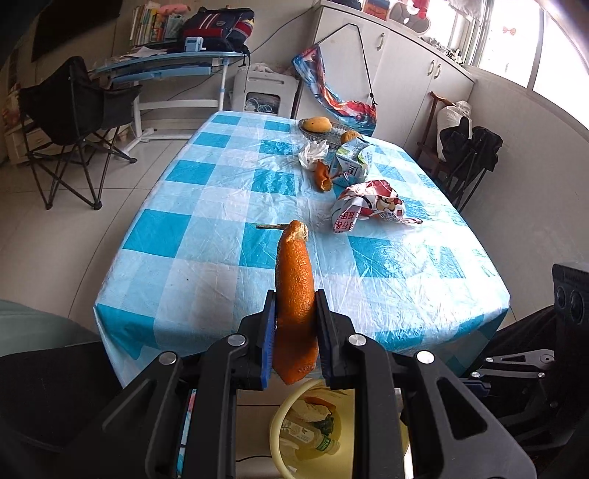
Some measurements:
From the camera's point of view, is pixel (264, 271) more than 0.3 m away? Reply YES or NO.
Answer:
NO
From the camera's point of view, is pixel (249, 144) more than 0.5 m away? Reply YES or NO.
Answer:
NO
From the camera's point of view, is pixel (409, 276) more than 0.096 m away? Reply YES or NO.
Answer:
YES
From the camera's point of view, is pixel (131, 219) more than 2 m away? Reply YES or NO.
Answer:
NO
